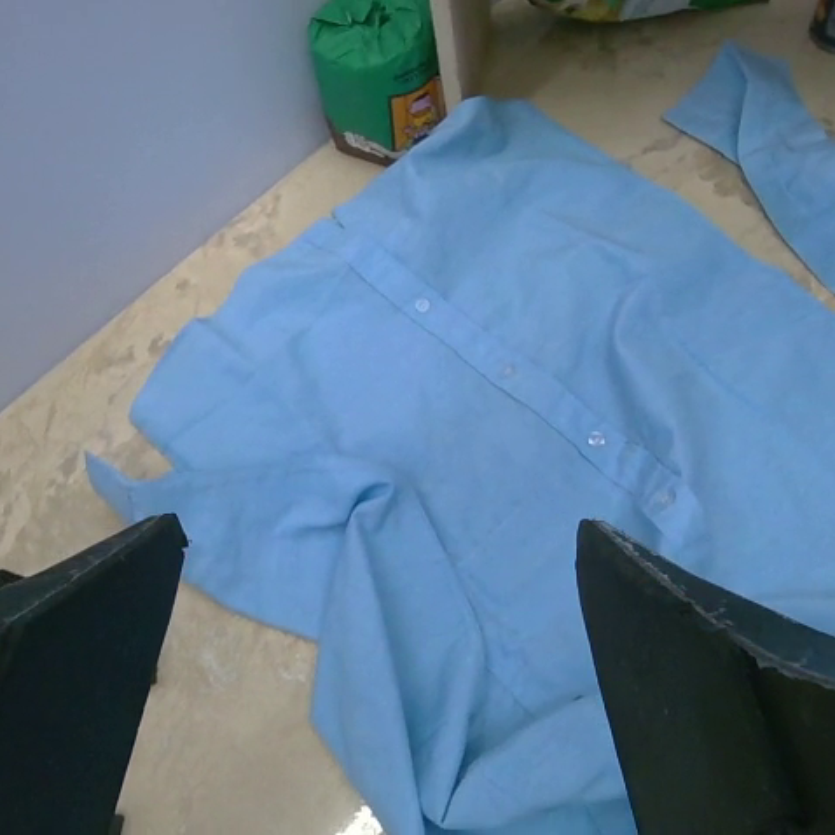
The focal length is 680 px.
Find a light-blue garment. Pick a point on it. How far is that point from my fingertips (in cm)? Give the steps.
Where the fingertips would meet: at (375, 534), depth: about 14.8 cm
Light-blue garment: at (516, 346), depth: about 51.2 cm
Ahead = object depth - fingertip depth = 51.2 - 14.8 = 36.4 cm
Right of the fingertips: about 8.6 cm
Down from the fingertips: about -8.0 cm
Distance = sqrt(ahead^2 + right^2 + down^2) = sqrt(36.4^2 + 8.6^2 + (-8.0)^2) = 38.2 cm
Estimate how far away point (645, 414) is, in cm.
44.7
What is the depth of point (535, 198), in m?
0.563
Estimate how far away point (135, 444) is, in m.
0.538
